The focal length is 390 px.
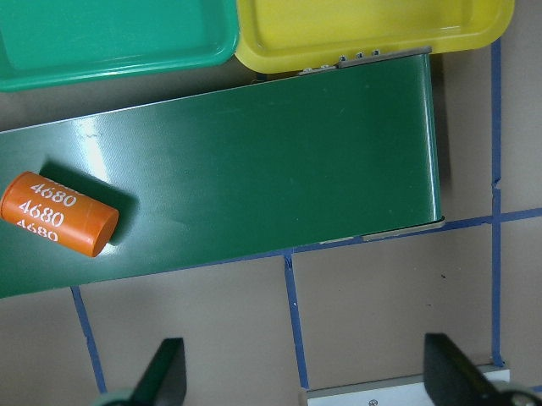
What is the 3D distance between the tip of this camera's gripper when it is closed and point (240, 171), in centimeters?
21.2

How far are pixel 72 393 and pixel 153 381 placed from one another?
465 mm

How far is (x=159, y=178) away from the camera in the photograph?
35.0cm

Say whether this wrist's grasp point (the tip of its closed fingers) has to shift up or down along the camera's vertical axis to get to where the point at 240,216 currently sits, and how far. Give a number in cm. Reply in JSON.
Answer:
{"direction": "up", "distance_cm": 4.5}

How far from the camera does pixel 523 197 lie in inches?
17.17

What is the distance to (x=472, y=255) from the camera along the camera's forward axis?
45.2cm

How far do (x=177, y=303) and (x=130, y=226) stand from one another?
137 millimetres

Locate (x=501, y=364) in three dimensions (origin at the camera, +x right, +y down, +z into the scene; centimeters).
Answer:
(28.7, 20.2, 49.2)

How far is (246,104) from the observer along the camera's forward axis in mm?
336

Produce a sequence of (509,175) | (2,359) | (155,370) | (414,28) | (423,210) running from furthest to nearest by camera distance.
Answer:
(2,359)
(509,175)
(414,28)
(423,210)
(155,370)

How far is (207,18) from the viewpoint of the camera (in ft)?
1.23

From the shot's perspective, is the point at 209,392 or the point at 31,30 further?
the point at 209,392

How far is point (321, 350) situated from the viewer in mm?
479

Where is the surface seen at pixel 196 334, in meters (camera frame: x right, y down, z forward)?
(-0.091, 0.156, 0.468)

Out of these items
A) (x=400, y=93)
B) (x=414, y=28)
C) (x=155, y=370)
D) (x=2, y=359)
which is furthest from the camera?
(x=2, y=359)

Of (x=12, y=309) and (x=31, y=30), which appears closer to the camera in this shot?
(x=31, y=30)

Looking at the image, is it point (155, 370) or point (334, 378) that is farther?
point (334, 378)

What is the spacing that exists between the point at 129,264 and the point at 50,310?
16.5cm

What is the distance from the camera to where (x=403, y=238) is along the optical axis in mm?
444

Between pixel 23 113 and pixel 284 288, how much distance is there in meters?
0.33

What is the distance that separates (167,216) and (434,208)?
244 mm

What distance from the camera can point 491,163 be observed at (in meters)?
0.42

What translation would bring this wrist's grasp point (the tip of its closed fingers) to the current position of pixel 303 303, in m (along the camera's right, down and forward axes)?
(0.024, 0.060, 0.301)

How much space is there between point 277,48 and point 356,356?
0.37m

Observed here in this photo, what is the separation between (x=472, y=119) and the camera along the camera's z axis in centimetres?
41.2

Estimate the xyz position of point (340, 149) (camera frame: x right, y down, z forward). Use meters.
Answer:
(0.059, -0.047, 0.346)

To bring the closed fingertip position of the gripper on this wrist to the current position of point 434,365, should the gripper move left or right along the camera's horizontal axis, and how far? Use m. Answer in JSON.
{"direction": "right", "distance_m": 0.044}
